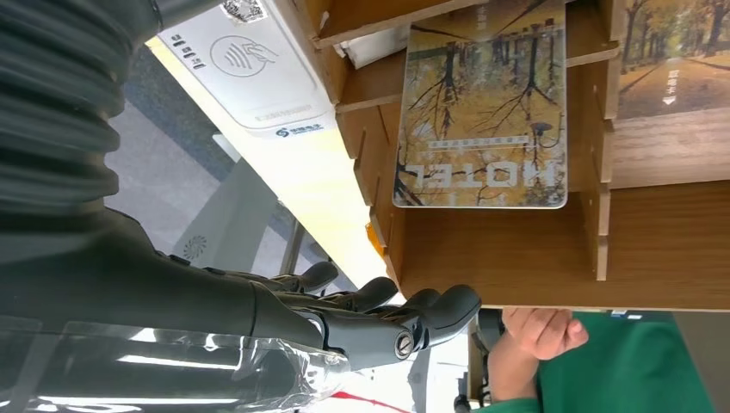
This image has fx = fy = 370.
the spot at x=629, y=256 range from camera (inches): 8
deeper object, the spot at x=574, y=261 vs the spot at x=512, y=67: spot at x=574, y=261
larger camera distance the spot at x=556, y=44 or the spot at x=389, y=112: spot at x=389, y=112
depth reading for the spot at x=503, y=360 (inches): 29
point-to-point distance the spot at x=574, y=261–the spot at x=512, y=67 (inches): 5
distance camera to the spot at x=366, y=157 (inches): 7
